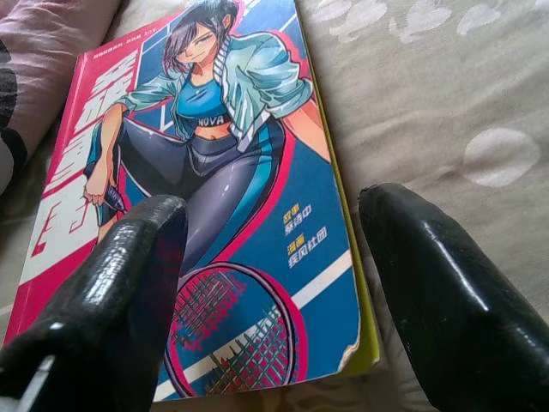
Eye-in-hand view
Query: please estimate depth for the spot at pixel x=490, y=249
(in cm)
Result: 9.5
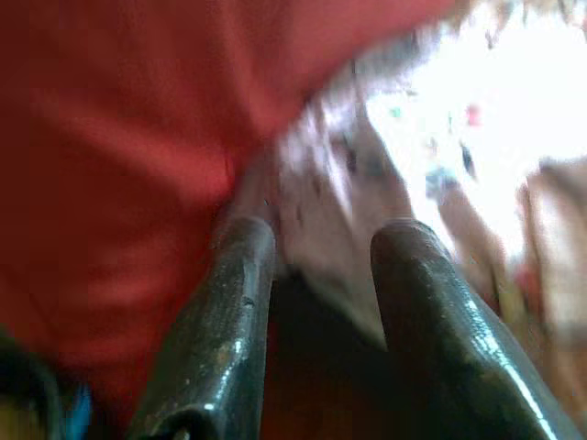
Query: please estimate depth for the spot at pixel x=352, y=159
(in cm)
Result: 42.6
